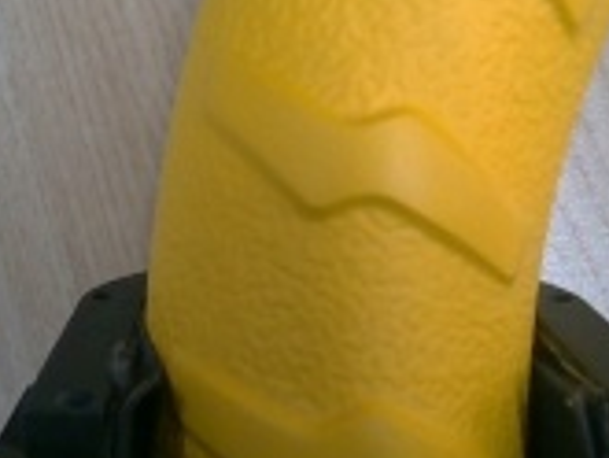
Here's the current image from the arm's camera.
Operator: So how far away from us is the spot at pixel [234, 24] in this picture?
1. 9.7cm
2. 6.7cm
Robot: 2.
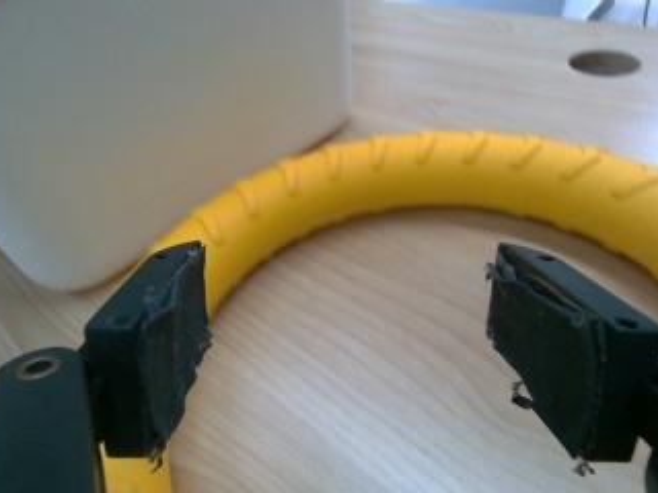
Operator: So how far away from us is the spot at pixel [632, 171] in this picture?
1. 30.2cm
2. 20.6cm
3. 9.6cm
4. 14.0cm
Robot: 2.
